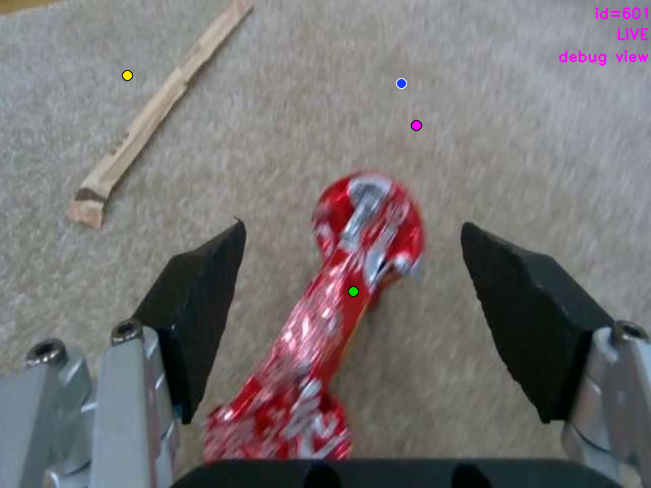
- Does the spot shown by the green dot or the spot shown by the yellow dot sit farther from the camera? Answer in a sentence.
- That's the spot shown by the yellow dot.
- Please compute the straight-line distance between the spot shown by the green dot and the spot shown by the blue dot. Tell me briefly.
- approx 0.252 meters
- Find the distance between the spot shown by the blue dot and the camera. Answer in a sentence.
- It's 0.355 meters away.
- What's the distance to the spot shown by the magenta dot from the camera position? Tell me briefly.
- Looks like 0.320 meters.
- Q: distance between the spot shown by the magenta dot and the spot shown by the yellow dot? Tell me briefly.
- Straight line: 0.303 meters.
